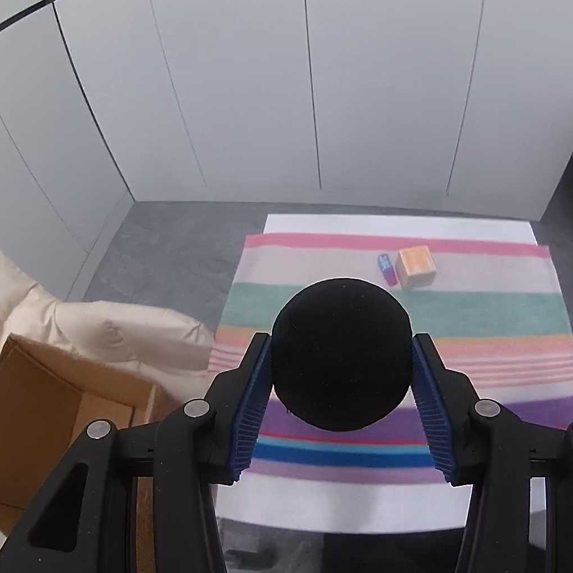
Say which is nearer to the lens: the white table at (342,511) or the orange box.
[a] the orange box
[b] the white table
b
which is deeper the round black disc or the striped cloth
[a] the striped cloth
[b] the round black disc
a
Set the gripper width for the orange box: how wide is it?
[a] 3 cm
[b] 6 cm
b
